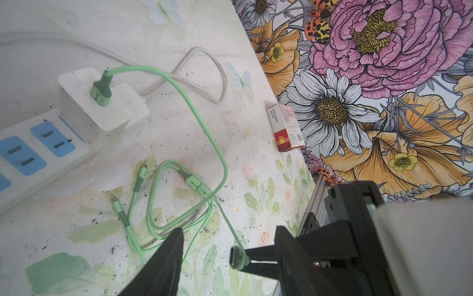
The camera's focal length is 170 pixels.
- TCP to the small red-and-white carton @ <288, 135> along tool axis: 38.6cm
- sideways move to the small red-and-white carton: right 16.8cm
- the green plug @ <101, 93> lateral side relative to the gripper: left
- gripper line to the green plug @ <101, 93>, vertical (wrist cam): up 5.9cm
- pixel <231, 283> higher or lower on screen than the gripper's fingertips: lower
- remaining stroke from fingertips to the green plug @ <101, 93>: 8.5cm
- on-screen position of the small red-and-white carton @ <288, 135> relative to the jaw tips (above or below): above
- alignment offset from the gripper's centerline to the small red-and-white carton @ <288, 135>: right 16.8cm, then down 11.3cm
